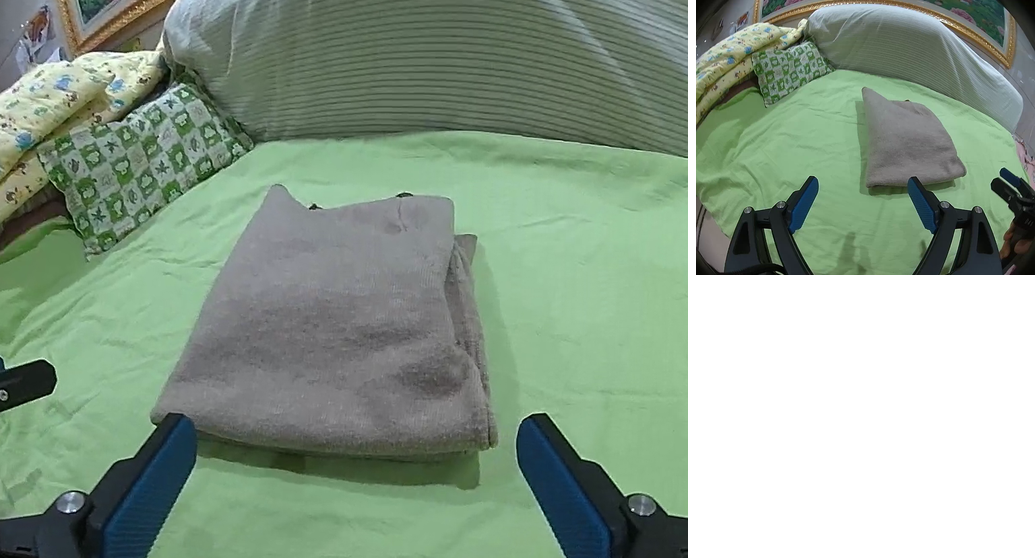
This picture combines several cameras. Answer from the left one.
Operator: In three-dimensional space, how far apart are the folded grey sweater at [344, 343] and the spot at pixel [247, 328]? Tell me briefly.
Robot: Close to 2.8 in.
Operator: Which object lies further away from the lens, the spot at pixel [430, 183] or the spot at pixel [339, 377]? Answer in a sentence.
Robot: The spot at pixel [430, 183] is the more distant one.
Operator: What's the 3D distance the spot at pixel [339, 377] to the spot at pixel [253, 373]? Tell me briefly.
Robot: Around 2.4 in.
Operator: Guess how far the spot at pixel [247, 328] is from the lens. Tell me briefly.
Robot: About 11.3 in from the camera.
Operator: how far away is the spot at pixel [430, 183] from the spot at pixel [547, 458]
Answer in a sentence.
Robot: I'd say 17.2 in.
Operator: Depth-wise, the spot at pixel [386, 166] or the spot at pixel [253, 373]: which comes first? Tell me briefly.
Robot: Going with the spot at pixel [253, 373].
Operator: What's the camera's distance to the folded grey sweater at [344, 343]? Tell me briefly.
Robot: 10.3 in or so.
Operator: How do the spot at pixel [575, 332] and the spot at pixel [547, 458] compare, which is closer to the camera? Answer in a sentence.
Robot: The spot at pixel [547, 458] is nearer.
